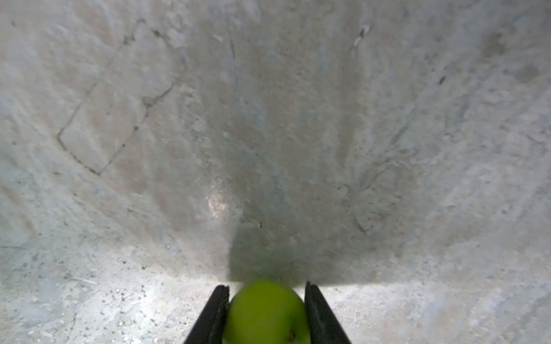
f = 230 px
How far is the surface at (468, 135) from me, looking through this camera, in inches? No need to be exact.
3
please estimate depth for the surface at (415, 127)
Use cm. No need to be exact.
8
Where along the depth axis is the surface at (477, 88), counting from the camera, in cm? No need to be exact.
7
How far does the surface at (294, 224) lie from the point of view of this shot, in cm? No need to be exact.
9
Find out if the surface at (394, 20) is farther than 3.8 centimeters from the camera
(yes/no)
Yes.
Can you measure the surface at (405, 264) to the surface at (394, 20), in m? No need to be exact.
0.08
